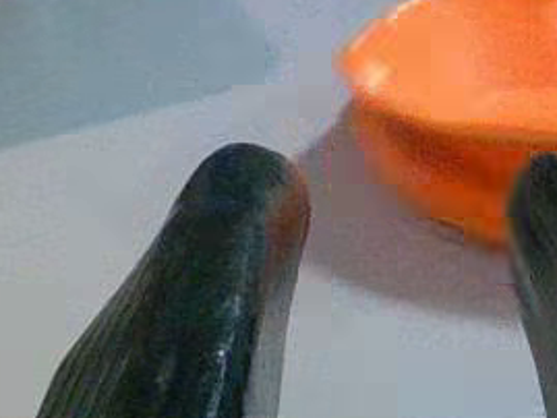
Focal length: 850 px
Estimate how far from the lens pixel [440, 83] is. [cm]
41.4 centimeters

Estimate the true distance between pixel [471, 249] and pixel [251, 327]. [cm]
27.4 centimeters

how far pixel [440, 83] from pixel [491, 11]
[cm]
5.0 centimeters

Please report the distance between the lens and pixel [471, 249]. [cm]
33.1 centimeters

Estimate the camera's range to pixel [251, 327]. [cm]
6.9 centimeters

